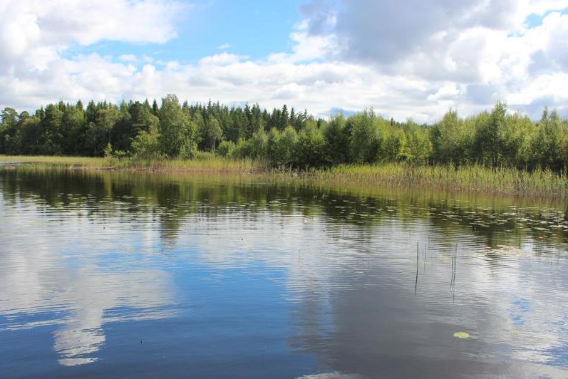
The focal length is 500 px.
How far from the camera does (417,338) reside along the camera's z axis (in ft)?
24.5

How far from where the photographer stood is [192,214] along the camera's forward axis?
21869 millimetres

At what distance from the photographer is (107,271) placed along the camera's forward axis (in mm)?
10938

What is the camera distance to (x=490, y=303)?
946 centimetres

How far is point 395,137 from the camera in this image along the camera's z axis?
61761 millimetres

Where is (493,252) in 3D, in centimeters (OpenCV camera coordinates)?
(607, 183, 1439)

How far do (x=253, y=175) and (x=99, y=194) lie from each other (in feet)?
105

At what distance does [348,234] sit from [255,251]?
4.58 meters

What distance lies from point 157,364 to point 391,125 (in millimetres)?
65649

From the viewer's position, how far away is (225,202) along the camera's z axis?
90.0ft

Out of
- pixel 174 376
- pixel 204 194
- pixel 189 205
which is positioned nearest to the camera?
pixel 174 376

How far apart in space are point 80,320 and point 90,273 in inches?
118

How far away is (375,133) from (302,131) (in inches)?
561

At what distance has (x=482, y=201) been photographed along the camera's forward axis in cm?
3101

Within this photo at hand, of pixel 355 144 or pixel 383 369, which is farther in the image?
pixel 355 144

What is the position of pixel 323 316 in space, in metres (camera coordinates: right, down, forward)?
(0.66, 2.16, 8.35)

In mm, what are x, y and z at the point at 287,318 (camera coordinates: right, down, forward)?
(59, 2158, 8236)

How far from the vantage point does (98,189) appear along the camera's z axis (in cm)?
3507

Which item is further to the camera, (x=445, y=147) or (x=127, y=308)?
(x=445, y=147)

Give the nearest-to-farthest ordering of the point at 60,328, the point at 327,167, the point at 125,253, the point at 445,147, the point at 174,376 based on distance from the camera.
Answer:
the point at 174,376 → the point at 60,328 → the point at 125,253 → the point at 445,147 → the point at 327,167

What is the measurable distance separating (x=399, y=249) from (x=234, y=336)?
326 inches

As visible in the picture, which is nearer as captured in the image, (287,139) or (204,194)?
(204,194)

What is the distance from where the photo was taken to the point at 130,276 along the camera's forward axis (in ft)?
34.8
